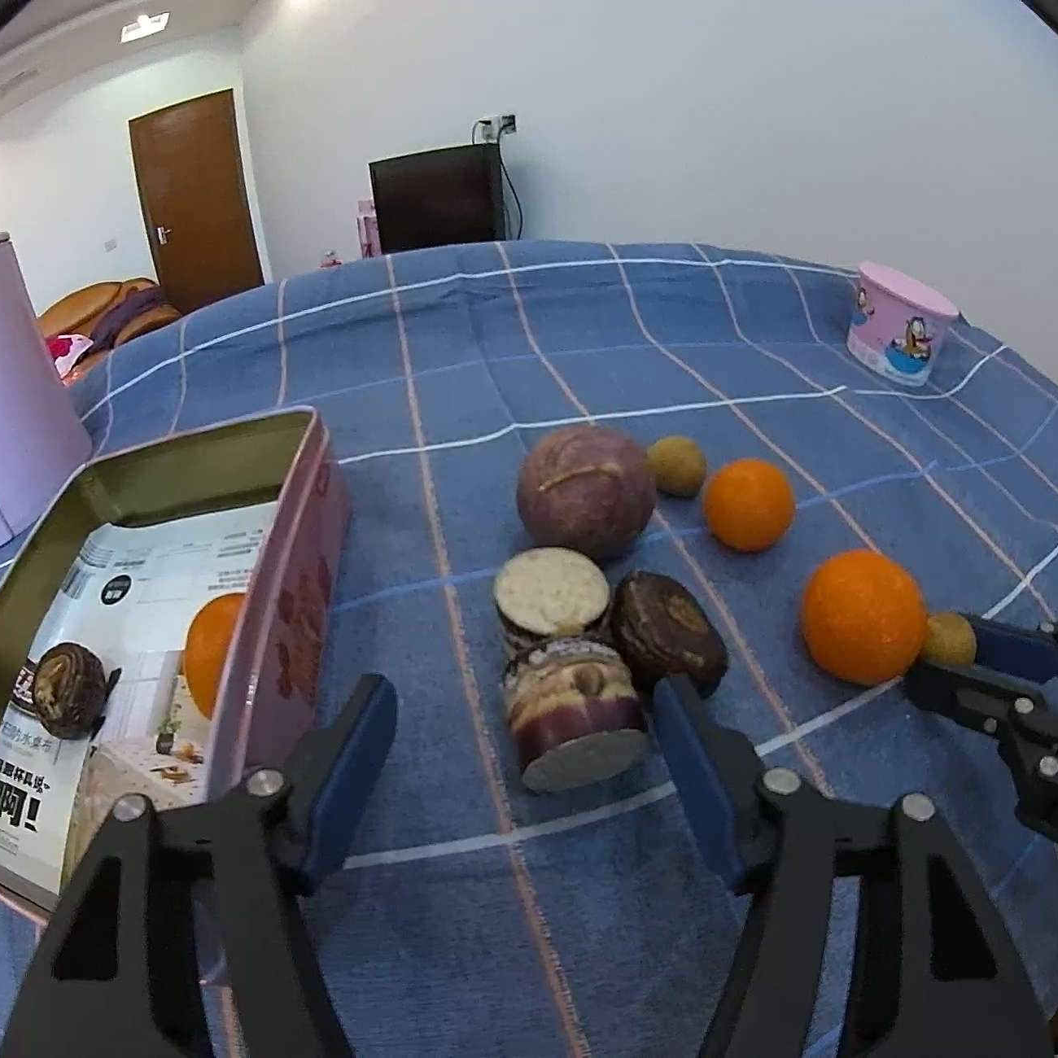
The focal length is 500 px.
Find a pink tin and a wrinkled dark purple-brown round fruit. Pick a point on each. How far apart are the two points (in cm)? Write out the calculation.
Pink tin: at (902, 321), depth ≈ 28.0 cm
Wrinkled dark purple-brown round fruit: at (586, 487), depth ≈ 15.1 cm
Offset in the image plane ≈ 33.1 cm
Depth offset = 28.0 - 15.1 = 12.9 cm
Straight-line distance = √(offset in the image plane² + depth offset²) = √(33.1² + 12.9²) = 35.5 cm
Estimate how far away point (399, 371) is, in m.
0.302
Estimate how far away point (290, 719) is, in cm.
12.3
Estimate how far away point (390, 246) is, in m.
1.712
